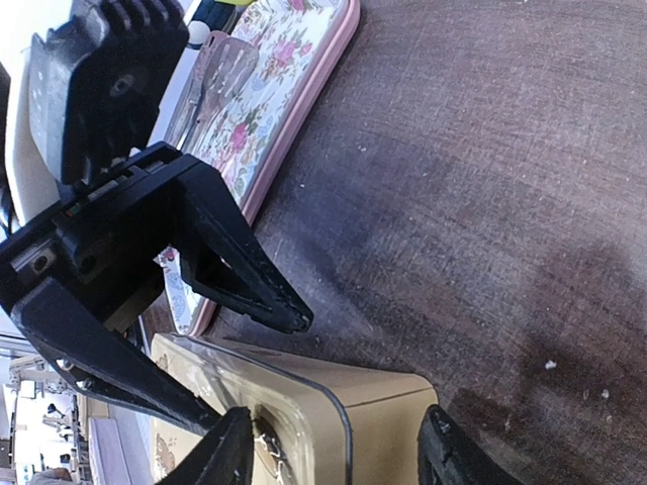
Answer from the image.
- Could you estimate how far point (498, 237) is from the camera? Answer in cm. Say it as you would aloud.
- eleven centimetres
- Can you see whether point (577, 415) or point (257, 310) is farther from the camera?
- point (257, 310)
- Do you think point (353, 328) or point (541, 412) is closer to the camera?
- point (541, 412)
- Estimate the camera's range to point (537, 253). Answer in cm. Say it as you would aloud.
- ten centimetres
